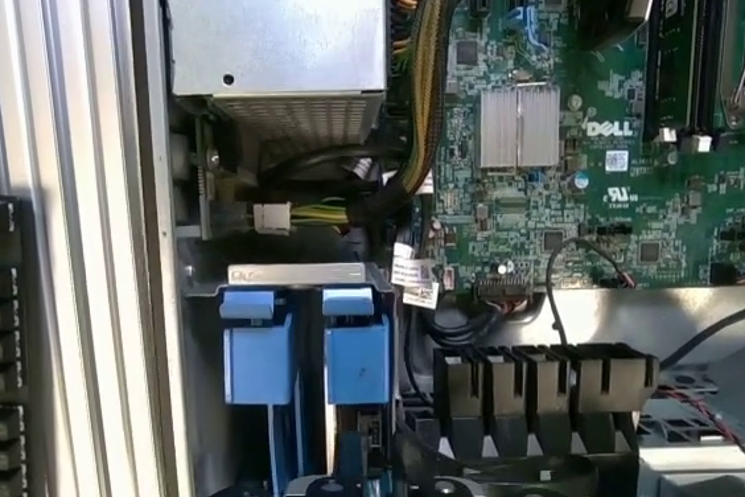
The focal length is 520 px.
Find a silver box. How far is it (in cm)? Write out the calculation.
Pixel: (282, 44)
Edge pixels: (172, 58), (386, 58)
Size in pixels = 386 − 172 = 214 px
Actual size ≈ 6.2 cm
Depth = focal length × actual size / size in pixels = 520 × 6.2 / 214 = 15.1 cm
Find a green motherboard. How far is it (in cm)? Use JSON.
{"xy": [675, 210], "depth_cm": 30.4}
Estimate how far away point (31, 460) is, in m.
0.328
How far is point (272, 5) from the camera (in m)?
0.148
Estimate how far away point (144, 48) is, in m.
0.146
